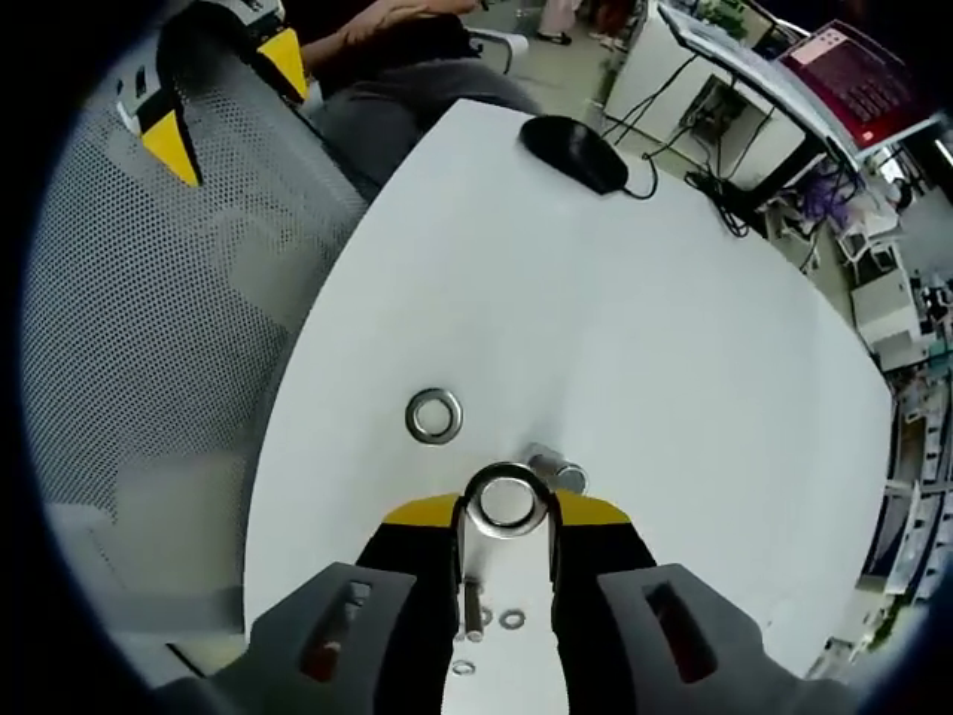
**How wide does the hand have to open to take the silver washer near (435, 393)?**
0.037 meters.

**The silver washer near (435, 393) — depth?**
0.200 meters.

